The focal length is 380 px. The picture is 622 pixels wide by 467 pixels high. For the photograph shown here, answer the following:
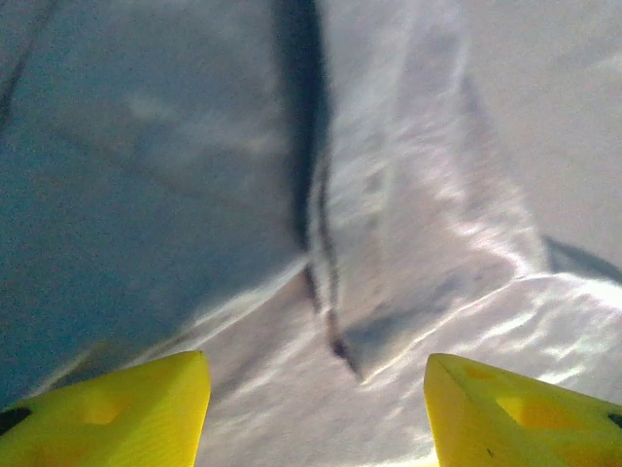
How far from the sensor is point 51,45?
0.077m

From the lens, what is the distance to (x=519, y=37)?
161mm

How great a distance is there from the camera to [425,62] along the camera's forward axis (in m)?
0.119

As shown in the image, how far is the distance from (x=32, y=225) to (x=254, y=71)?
0.065 m

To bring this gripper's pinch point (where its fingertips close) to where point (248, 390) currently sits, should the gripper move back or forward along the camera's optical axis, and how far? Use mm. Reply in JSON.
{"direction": "forward", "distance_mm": 27}

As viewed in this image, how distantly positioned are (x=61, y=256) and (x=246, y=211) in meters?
0.046

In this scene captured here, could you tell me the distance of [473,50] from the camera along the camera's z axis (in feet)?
0.479

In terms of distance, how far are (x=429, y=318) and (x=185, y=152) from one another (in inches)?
3.94

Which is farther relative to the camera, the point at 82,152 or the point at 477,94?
the point at 477,94

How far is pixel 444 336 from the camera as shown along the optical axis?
169 mm

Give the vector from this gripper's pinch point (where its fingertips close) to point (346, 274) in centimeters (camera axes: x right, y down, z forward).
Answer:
(1.1, -2.0, 3.5)

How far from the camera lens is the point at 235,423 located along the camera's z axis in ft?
0.395

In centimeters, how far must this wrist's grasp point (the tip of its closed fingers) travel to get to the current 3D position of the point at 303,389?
4.5

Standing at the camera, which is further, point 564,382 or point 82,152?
point 564,382

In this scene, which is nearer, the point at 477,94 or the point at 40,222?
the point at 40,222

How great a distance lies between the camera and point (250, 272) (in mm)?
112

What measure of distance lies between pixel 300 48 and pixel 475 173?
8.0cm

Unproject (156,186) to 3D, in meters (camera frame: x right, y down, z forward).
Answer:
(-0.038, -0.012, 0.094)

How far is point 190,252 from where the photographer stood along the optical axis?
10.2 centimetres

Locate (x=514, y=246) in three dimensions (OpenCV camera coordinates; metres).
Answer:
(0.084, 0.006, 0.154)

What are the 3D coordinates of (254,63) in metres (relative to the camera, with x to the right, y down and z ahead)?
(-0.015, -0.045, 0.101)

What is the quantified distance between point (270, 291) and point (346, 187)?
0.040m

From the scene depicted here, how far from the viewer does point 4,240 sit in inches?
3.09

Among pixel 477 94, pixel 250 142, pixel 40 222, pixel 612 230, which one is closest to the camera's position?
pixel 40 222

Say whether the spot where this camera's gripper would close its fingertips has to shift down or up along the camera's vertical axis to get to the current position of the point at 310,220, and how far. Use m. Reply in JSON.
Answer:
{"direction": "up", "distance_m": 0.038}

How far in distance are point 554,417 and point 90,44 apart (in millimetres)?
118

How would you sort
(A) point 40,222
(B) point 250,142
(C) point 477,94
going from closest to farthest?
1. (A) point 40,222
2. (B) point 250,142
3. (C) point 477,94
